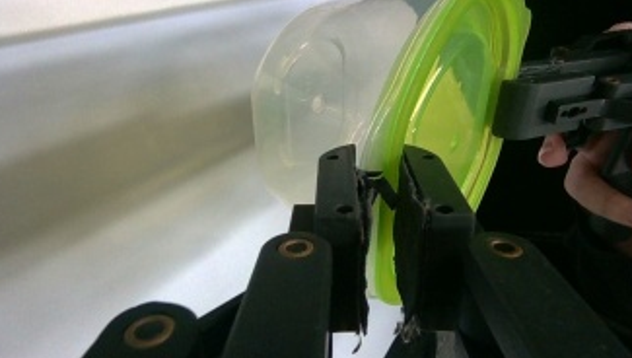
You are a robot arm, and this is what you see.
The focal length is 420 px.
Input: What is the distance between the camera and the spot at pixel (294, 246)? I need it in cm.
Output: 7.2 cm.
Input: What is the distance between the camera and the spot at pixel (137, 279)? I need it in cm.
Output: 19.3 cm.
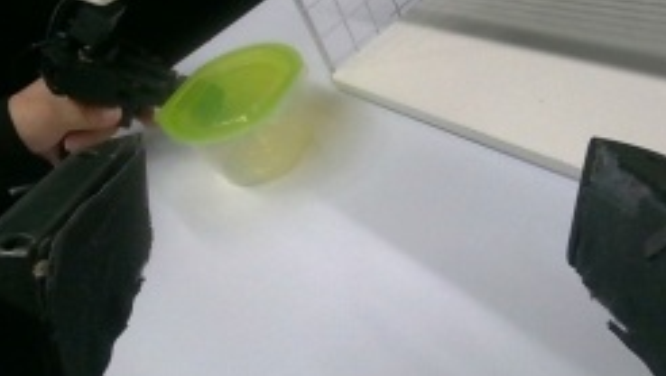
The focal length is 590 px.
Input: What is the distance between the camera and the spot at pixel (640, 258)? I need it in cm.
Output: 8.3 cm.
Input: What is the distance between the camera and the spot at pixel (407, 28)? I need it in cm.
Output: 46.1 cm.
